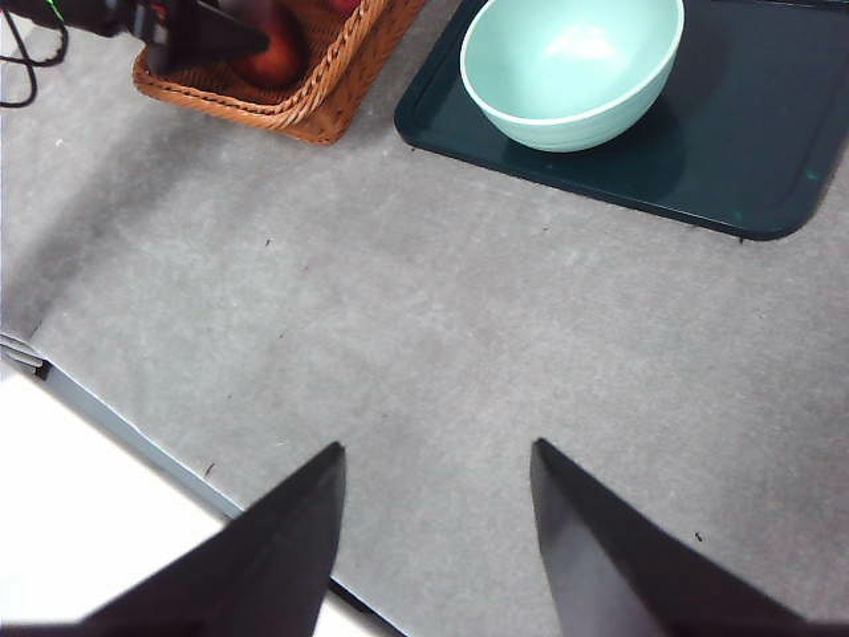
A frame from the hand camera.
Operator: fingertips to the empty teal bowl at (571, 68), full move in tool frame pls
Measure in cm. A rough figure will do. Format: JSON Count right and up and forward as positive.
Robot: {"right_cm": 9, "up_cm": 8, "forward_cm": 31}
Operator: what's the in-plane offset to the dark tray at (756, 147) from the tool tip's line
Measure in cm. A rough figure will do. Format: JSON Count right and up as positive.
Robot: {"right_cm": 17, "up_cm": 4}
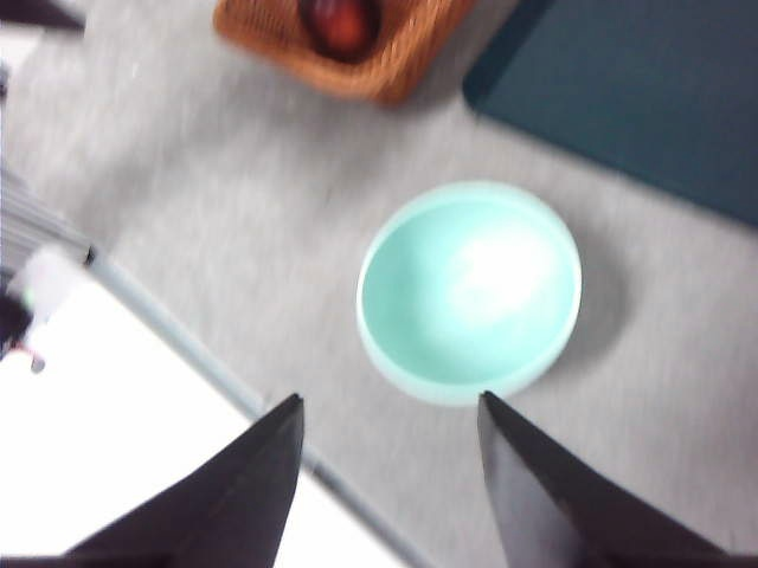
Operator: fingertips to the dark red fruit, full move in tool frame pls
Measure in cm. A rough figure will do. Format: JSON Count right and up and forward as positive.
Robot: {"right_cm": -3, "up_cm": 11, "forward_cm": 33}
